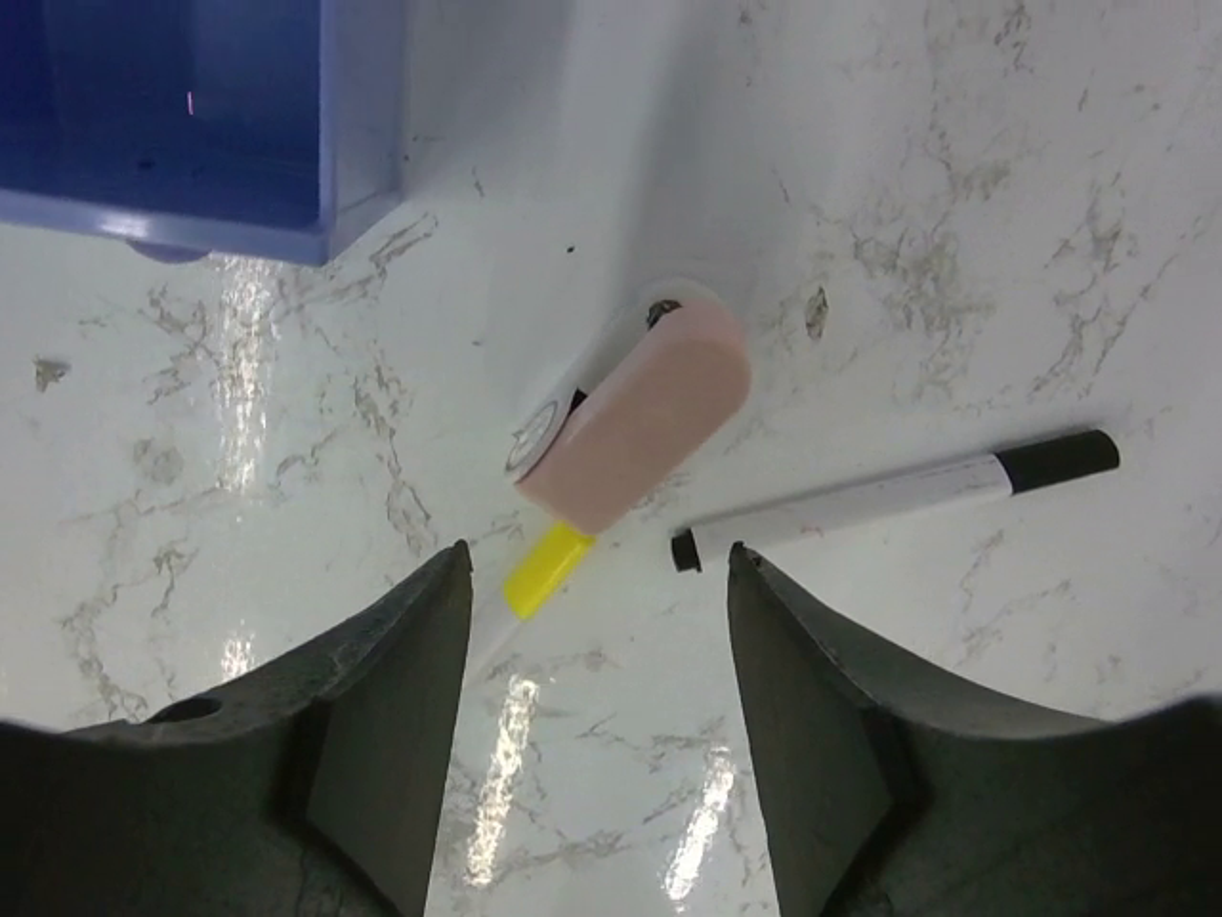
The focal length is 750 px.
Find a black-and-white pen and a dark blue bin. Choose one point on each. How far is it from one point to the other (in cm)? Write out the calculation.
Black-and-white pen: at (982, 478), depth ≈ 20.0 cm
Dark blue bin: at (188, 125), depth ≈ 15.8 cm
Offset across the image ≈ 20.6 cm
Depth offset = 20.0 - 15.8 = 4.2 cm
Total distance = √(offset across the image² + depth offset²) = √(20.6² + 4.2²) = 21.0 cm
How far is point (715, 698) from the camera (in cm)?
23.9
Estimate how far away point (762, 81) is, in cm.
16.5
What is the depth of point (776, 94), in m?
0.166
